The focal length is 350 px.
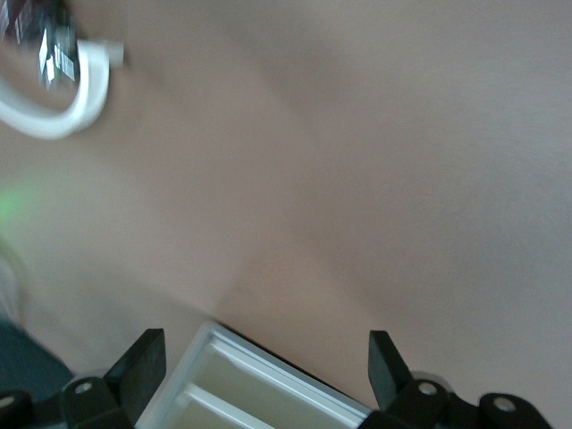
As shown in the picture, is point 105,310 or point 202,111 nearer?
point 202,111

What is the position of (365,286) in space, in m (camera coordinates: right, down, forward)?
(0.078, 0.069, 0.352)

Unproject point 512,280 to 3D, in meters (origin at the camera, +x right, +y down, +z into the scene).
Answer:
(0.196, 0.054, 0.301)

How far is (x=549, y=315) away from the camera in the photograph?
1.014 ft

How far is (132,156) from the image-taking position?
0.35m

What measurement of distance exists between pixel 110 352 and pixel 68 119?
1.422 ft

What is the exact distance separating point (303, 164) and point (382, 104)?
0.266 ft

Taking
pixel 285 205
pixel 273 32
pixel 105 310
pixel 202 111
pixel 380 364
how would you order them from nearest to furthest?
pixel 380 364 → pixel 273 32 → pixel 202 111 → pixel 285 205 → pixel 105 310

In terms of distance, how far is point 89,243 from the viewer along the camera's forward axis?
44.4 cm

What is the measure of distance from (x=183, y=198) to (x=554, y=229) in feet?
1.08

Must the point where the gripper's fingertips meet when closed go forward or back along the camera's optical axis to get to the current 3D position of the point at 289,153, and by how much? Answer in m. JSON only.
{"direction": "forward", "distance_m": 0.133}

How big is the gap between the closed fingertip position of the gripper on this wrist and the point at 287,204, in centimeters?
17.8

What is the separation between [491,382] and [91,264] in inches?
20.16

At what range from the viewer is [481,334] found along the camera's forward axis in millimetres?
343

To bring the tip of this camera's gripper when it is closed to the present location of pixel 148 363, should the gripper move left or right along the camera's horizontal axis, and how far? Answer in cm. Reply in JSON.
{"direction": "left", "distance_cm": 4.5}

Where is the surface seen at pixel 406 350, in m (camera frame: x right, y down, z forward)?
(0.131, 0.148, 0.386)

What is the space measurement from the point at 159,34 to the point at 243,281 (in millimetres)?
259

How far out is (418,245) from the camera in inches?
12.18

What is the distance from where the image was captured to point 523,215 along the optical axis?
269mm

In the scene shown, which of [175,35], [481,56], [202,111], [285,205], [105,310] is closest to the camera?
[481,56]

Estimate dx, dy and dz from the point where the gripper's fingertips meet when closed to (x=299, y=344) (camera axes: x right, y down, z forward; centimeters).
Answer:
(2.4, 9.6, 26.9)

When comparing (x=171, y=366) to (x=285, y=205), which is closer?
(x=285, y=205)

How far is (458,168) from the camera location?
26.3 centimetres

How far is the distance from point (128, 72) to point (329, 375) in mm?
414

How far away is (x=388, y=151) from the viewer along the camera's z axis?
27.2cm

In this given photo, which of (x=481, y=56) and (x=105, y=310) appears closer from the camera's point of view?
(x=481, y=56)

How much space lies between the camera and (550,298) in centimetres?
30.0
